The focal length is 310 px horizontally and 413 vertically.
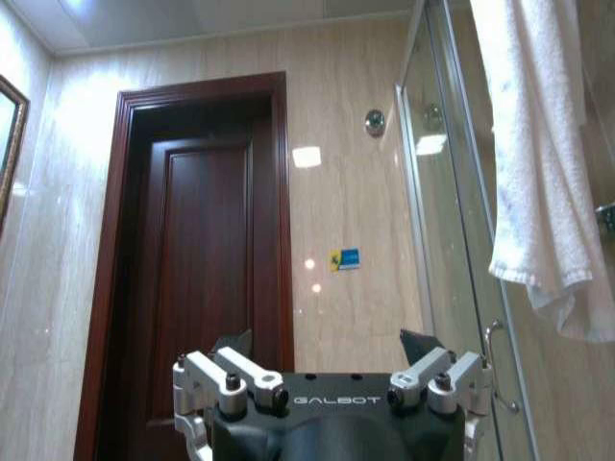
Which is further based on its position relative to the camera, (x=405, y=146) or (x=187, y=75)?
(x=187, y=75)

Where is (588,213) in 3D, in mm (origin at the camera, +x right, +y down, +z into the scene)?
(458, -29, 511)

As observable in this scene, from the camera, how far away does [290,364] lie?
1.12 meters

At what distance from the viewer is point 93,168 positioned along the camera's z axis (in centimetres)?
135.1

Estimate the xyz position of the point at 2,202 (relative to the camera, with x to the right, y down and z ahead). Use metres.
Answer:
(-1.197, -0.102, 1.208)

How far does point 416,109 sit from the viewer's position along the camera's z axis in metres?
1.23

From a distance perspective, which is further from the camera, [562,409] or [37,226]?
[37,226]

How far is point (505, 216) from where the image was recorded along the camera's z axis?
0.56m

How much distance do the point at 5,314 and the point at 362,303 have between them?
1.40m

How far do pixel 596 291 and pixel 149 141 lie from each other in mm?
1617

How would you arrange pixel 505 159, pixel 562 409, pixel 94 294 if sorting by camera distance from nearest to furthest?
1. pixel 505 159
2. pixel 562 409
3. pixel 94 294

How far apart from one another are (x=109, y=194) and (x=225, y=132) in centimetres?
53.1

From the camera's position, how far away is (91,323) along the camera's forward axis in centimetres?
117.7

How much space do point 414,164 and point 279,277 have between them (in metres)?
0.64

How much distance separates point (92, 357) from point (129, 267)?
0.973ft

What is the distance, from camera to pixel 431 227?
1.17m

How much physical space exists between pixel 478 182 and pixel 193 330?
1.09 metres

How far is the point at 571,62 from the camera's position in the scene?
2.009 ft

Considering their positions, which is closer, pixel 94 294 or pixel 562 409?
pixel 562 409

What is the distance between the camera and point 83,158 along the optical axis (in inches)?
53.70

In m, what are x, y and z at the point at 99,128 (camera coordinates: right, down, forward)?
(-0.951, -0.368, 1.396)

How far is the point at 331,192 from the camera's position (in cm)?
128.5

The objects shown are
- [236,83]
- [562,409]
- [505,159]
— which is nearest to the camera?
[505,159]
